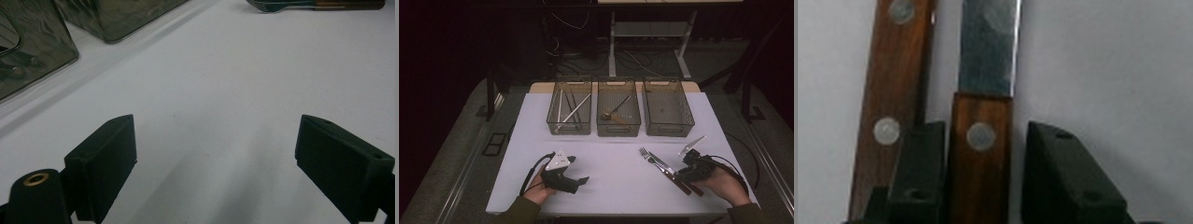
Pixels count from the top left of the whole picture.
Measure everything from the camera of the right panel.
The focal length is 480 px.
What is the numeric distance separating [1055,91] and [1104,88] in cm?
1.1

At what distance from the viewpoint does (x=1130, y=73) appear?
0.369ft

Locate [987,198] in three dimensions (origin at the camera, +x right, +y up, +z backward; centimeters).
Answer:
(-0.2, -1.6, -9.0)

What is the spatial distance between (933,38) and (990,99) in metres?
0.022

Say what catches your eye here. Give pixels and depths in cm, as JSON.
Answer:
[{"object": "knife", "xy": [978, 192], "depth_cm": 9.0}]

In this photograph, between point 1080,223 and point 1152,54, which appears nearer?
point 1080,223

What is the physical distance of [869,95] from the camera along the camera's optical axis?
10.4cm

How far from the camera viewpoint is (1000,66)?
0.332ft

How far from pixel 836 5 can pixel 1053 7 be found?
51 millimetres

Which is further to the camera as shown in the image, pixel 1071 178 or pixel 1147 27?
pixel 1147 27

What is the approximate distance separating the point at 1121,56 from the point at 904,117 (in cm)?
5.1

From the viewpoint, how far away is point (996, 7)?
105 millimetres

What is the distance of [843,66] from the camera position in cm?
11.1

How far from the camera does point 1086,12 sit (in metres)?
0.113

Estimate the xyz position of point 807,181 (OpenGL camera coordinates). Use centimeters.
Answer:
(-4.5, -1.6, -10.9)

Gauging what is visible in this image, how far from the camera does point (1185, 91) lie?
112 millimetres

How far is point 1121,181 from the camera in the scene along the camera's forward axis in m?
0.111
